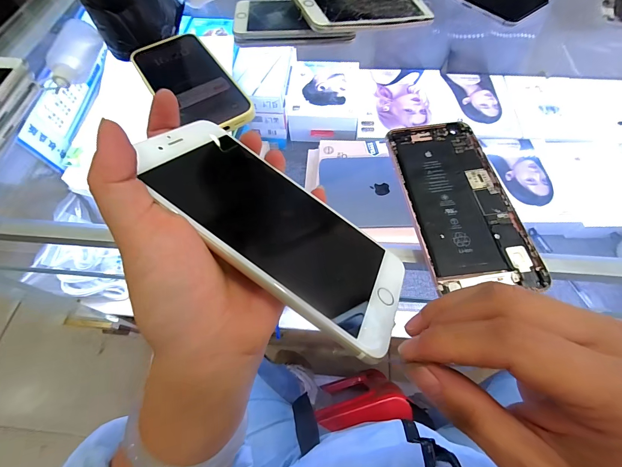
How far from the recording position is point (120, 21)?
0.29 metres

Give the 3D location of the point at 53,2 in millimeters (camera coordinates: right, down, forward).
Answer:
(-360, -323, 418)

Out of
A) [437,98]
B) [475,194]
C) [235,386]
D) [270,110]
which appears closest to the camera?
[235,386]

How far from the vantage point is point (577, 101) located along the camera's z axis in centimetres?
60.1

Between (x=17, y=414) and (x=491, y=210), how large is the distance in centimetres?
171.8

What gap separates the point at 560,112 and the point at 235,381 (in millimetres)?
746

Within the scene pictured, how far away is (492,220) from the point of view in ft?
0.73

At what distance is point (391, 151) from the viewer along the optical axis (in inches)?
10.08

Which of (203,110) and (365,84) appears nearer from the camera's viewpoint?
(203,110)

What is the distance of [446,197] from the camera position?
23.0cm

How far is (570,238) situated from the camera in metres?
0.51

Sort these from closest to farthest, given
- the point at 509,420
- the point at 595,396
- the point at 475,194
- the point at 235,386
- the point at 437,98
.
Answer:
the point at 595,396 → the point at 509,420 → the point at 235,386 → the point at 475,194 → the point at 437,98

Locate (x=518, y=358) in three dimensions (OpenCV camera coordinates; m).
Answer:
(0.070, 0.042, 0.101)

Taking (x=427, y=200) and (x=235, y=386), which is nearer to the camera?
(x=235, y=386)

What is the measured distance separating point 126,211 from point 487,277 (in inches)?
8.48

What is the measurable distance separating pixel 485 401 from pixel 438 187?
0.16 meters

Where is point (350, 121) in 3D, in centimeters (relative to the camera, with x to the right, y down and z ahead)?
(7.8, -21.8, 58.4)

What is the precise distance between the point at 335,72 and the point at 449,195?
50.6cm

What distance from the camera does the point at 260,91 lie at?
0.53m

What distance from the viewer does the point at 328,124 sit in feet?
1.94

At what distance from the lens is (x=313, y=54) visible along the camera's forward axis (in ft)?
2.10

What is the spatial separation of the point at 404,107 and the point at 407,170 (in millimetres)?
422
